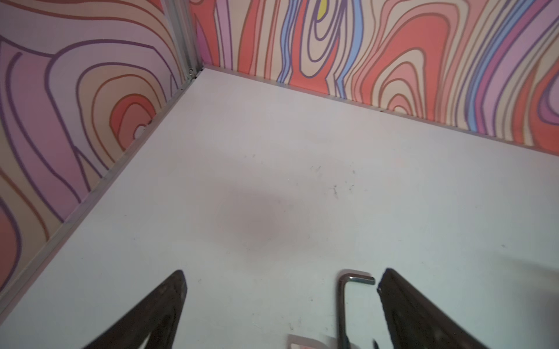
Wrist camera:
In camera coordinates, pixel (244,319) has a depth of 20.6 cm.
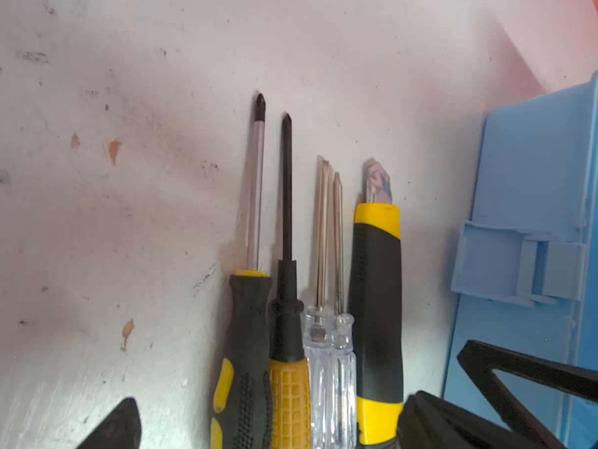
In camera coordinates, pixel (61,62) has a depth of 10.6 cm.
